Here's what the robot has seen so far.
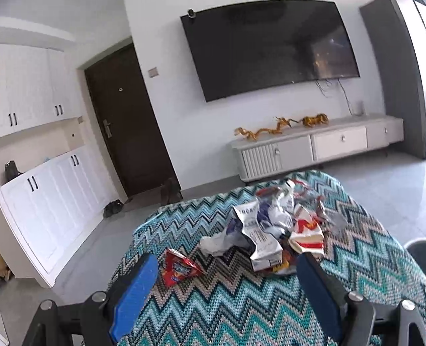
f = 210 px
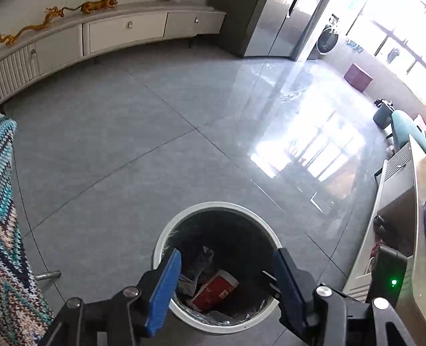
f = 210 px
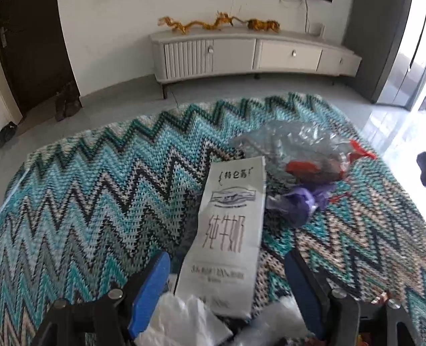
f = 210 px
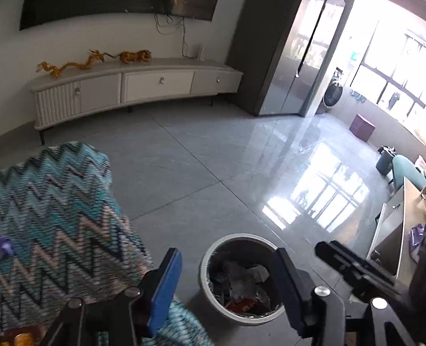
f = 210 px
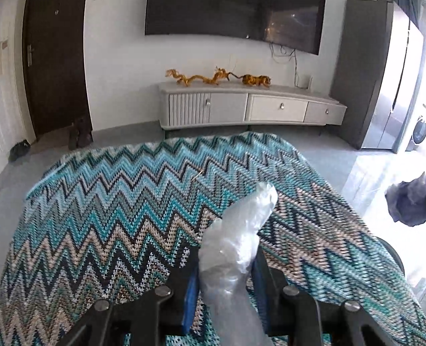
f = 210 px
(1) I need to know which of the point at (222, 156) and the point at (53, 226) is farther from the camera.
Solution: The point at (222, 156)
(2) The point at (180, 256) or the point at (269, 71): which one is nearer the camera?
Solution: The point at (180, 256)
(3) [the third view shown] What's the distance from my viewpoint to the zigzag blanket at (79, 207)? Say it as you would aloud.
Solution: Nineteen centimetres
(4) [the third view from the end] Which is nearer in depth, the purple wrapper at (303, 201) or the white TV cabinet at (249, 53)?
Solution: The purple wrapper
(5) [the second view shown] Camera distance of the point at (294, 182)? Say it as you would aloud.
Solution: Eighty-six centimetres
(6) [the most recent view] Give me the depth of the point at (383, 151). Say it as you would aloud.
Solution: One hundred ninety-one centimetres
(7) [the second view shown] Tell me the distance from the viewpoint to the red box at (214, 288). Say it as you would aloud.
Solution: Forty-four centimetres
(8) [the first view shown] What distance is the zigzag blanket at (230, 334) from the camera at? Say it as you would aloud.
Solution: Twenty-two centimetres
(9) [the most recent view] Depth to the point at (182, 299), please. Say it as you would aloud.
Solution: Seven centimetres
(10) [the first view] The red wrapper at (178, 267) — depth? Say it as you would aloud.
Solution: Thirty-five centimetres
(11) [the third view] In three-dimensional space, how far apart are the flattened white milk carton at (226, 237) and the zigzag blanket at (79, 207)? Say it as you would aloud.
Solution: Seventeen centimetres
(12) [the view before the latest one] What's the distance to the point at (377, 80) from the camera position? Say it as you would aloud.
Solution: Two hundred fifty-two centimetres
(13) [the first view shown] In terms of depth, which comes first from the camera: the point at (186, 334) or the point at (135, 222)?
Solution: The point at (186, 334)
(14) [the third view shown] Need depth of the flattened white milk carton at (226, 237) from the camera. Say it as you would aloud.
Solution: Fourteen centimetres
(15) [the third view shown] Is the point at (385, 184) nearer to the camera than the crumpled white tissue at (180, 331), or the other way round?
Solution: The crumpled white tissue at (180, 331)
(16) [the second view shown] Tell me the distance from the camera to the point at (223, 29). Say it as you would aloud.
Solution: One hundred fifty-five centimetres
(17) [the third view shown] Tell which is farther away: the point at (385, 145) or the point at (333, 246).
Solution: The point at (385, 145)
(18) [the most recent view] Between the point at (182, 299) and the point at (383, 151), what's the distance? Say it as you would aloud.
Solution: Two hundred eighty-four centimetres
